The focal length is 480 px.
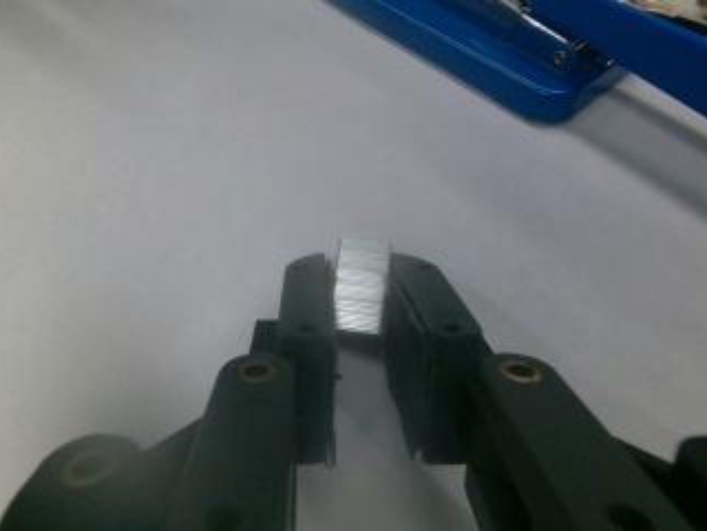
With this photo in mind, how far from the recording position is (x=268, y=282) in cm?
11.9

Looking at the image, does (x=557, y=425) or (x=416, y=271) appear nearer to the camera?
(x=557, y=425)

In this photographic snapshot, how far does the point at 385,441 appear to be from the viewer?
101 millimetres

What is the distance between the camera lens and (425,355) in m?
0.073

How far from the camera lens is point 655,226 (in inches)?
5.08

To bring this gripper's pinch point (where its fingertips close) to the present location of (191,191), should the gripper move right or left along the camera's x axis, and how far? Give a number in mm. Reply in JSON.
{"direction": "left", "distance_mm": 46}

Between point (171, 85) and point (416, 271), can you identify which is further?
point (171, 85)

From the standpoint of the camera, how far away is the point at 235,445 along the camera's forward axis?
54 mm

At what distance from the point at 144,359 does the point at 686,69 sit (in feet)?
0.476

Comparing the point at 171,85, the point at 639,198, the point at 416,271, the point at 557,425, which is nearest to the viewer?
the point at 557,425

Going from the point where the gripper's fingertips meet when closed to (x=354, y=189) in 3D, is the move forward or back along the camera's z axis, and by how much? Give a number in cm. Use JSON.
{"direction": "forward", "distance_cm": 2.1}

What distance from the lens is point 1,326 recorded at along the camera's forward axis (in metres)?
0.111

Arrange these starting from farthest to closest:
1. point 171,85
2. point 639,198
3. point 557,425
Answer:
point 171,85, point 639,198, point 557,425

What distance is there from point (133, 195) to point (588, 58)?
0.136m

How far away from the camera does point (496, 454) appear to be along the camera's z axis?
6.3 centimetres

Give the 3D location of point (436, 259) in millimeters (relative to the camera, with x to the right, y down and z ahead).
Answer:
(20, -1, 123)

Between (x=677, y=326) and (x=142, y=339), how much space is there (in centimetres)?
12.4

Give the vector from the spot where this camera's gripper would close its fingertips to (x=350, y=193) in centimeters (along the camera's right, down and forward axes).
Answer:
(-0.1, -2.6, 2.0)

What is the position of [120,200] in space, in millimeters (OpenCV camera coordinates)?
(-66, -18, 131)

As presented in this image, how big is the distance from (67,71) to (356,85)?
0.100m

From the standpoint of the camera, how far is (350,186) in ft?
0.440

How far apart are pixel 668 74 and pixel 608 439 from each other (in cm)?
10.6

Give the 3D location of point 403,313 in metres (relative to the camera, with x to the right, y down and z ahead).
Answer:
(0.008, 0.008, 0.082)

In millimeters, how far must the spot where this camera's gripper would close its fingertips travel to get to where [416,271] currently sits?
26

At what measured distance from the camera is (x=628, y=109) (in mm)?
150

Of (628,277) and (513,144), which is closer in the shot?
(628,277)

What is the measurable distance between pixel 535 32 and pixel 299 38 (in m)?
0.076
